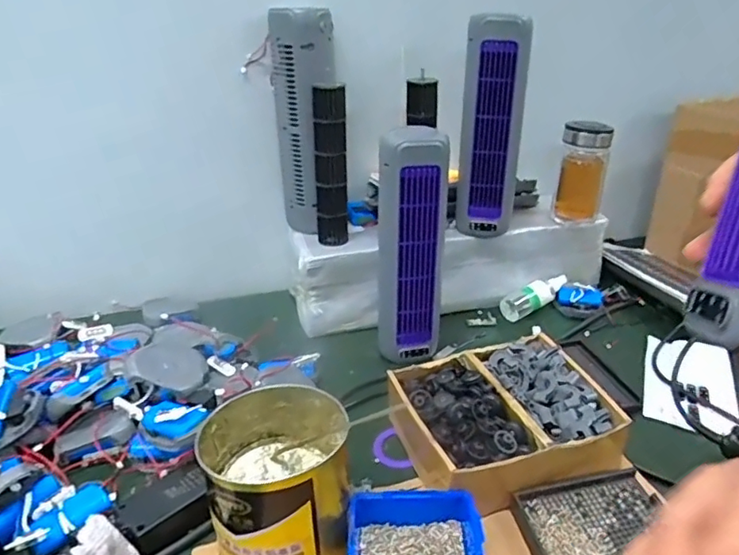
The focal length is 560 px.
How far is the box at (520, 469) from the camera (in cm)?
61.3
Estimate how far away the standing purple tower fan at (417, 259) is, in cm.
71.3
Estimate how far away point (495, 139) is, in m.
0.767
